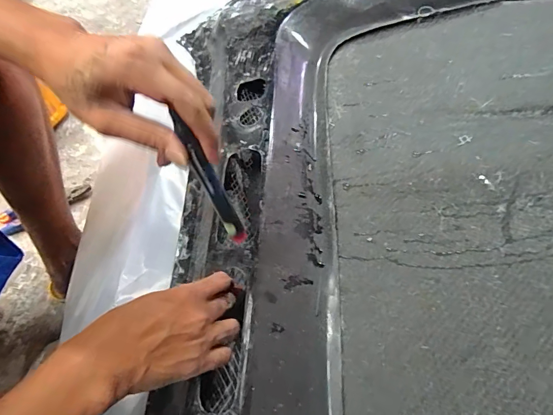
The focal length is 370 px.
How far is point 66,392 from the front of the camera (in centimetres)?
25.3

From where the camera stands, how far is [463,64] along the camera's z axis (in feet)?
1.693

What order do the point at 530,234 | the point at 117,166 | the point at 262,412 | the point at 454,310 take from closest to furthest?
the point at 262,412, the point at 454,310, the point at 530,234, the point at 117,166

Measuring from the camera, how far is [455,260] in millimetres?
416

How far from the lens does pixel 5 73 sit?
0.416 meters

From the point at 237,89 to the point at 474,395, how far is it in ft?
1.489

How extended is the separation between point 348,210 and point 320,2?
14.13 inches

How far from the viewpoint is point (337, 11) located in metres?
0.589

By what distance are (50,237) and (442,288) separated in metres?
0.575

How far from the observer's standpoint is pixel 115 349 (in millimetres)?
276

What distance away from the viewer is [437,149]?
1.515ft

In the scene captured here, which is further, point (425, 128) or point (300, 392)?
point (425, 128)

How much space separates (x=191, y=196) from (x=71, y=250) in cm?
27.1

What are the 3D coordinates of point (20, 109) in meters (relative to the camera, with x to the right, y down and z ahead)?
(-0.311, -0.119, 0.444)

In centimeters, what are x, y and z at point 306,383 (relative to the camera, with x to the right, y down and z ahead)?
(2.7, 16.0, 33.7)

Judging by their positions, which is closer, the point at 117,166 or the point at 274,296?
the point at 274,296

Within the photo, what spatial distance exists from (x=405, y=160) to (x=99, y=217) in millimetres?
481

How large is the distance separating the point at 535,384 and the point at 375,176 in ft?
0.857

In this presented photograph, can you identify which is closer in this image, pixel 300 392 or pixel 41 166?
pixel 300 392

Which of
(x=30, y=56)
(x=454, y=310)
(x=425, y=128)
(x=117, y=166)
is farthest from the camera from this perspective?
(x=117, y=166)

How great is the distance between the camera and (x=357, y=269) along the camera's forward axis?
0.414 meters

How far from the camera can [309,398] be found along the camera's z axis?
1.086ft

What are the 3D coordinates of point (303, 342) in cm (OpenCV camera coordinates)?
(2.6, 12.9, 35.4)
